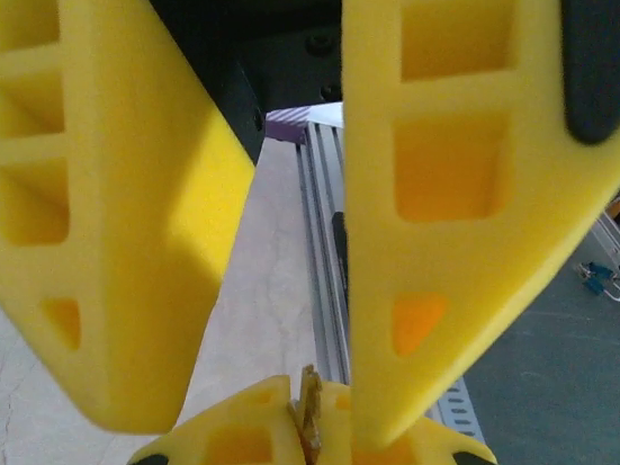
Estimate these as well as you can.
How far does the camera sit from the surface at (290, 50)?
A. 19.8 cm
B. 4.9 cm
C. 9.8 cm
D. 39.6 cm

C.

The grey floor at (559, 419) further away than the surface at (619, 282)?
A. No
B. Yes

A.

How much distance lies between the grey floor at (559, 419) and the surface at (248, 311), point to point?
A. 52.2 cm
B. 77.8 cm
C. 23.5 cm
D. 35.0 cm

D.

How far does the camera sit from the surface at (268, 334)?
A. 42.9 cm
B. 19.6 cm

A.

